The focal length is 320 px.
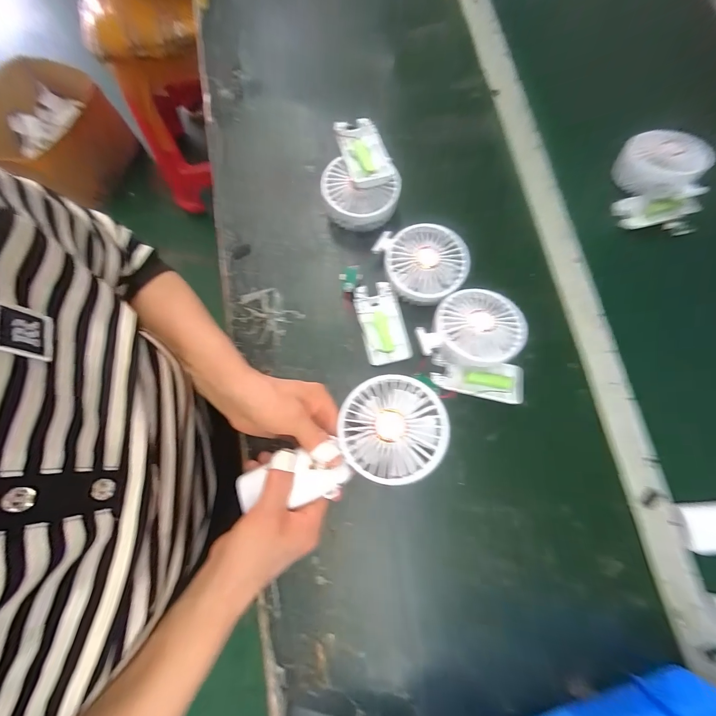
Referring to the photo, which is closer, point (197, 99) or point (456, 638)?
point (456, 638)

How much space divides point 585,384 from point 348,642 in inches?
14.45

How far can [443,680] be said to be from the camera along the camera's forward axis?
0.301m

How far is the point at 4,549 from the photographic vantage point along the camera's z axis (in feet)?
0.497

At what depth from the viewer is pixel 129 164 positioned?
1251 mm

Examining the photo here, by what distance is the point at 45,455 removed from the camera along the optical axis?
0.172 metres

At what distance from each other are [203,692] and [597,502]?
126.4 cm

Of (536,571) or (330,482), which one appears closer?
(330,482)

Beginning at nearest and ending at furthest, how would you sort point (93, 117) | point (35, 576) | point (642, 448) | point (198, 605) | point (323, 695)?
1. point (35, 576)
2. point (198, 605)
3. point (323, 695)
4. point (642, 448)
5. point (93, 117)

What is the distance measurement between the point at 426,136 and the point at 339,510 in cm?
46.8

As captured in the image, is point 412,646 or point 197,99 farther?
point 197,99

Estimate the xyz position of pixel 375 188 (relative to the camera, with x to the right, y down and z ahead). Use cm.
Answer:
(1.9, -19.2, 36.3)

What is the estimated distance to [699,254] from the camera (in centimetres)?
43.7

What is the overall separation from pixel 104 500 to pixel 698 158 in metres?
0.677

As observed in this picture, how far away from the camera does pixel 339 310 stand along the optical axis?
380 mm

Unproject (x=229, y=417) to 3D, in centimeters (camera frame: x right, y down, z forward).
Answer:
(-11.2, 5.2, 28.0)

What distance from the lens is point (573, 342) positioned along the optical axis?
36.9 cm

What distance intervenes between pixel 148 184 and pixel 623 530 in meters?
1.698

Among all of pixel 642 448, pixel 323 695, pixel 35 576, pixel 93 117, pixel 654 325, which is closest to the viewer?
pixel 35 576

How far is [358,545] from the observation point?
324mm

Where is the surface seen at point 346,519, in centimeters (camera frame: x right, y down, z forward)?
(-1.1, 16.6, 32.9)

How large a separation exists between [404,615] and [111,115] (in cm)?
172.8

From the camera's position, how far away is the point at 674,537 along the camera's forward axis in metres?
0.338
